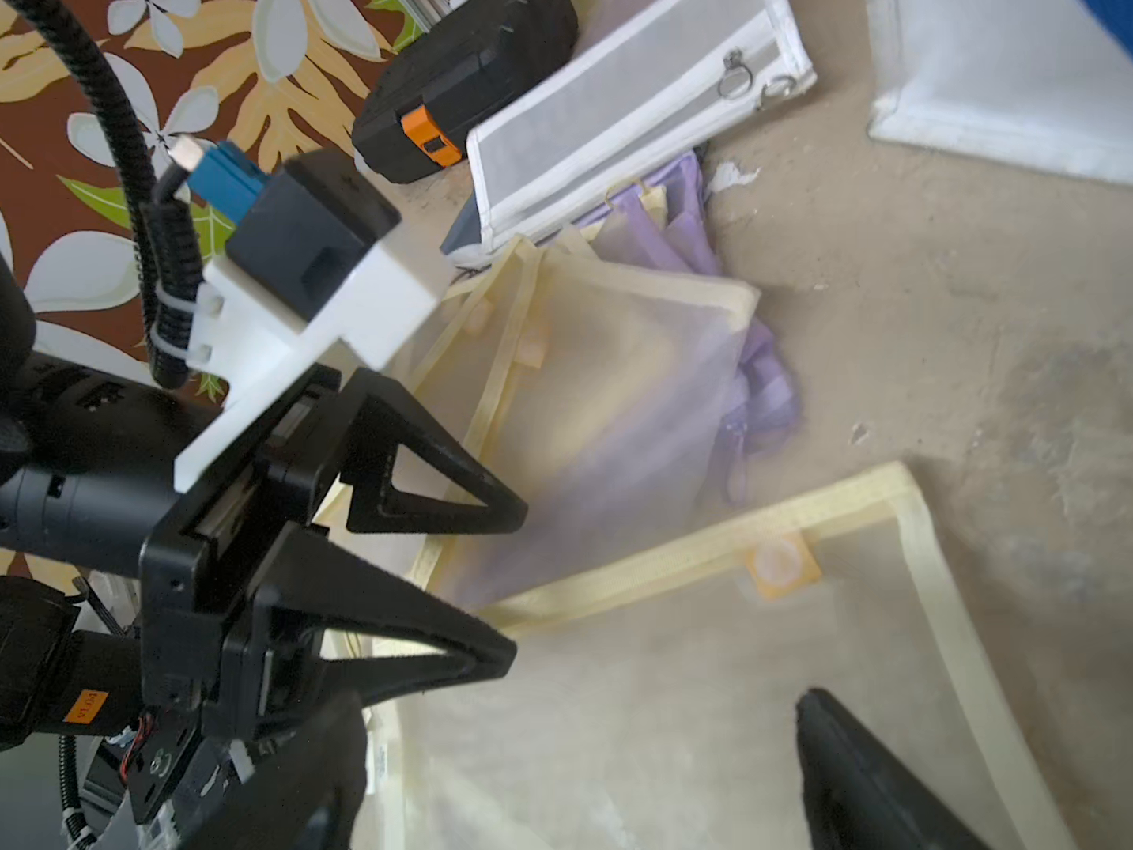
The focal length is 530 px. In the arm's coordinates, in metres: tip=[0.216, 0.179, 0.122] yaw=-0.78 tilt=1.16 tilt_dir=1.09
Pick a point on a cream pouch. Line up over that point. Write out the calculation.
Cream pouch: pixel (724, 725)
Spot straight below the gripper: (775, 764)
Gap right in the picture ≈ -0.015 m
Gap up in the picture ≈ 0.011 m
Picture right, in the arm's axes = (cos(yaw), sin(yaw)) = (cos(-0.78), sin(-0.78)) = (0.711, -0.703)
Picture up, in the arm's axes = (-sin(yaw), cos(yaw)) = (0.703, 0.711)
Move = gap right · picture right + gap up · picture up = -0.015 · (0.711, -0.703) + 0.011 · (0.703, 0.711) = (-0.003, 0.018) m
Goal = tip + move = (0.216, 0.179) + (-0.003, 0.018) = (0.213, 0.197) m
Length of the move = √((-0.003)² + 0.018²) = 0.018 m
Lined up already (within 0.02 m)? 0.018 < 0.02, so yes
